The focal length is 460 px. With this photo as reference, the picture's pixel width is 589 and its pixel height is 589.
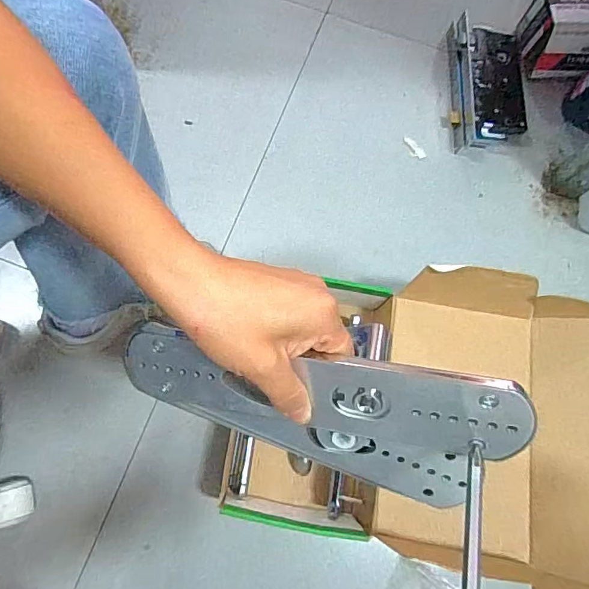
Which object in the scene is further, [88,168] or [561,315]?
[561,315]

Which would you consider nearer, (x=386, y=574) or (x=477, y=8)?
(x=386, y=574)

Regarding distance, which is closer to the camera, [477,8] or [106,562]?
[106,562]

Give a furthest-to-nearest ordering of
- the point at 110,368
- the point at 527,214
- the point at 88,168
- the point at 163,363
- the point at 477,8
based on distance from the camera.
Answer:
the point at 477,8
the point at 527,214
the point at 110,368
the point at 163,363
the point at 88,168

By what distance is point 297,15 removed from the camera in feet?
2.586

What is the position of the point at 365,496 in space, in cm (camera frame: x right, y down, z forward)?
(8.2, 23.8, 56.3)

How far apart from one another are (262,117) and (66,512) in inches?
24.54

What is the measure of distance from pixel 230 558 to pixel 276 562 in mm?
56

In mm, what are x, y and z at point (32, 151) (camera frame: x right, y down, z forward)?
(-118, -64, 199)

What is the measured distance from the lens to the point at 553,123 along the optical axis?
29.59 inches

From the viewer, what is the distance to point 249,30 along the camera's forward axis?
0.772 metres

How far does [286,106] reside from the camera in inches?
29.16

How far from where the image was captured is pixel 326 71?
759mm

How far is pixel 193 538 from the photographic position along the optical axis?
58.1 cm

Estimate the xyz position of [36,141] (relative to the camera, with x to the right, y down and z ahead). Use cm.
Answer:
(-11.6, -6.9, 19.9)

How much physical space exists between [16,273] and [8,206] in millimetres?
411

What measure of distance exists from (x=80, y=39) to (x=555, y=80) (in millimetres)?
762

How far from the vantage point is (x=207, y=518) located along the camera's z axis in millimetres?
586

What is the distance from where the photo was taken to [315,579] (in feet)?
1.900

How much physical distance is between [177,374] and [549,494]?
1.489ft

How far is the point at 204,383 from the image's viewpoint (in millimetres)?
277

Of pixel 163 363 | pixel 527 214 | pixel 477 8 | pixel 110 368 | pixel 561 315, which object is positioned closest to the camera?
pixel 163 363

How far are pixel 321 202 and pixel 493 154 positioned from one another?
0.924 ft
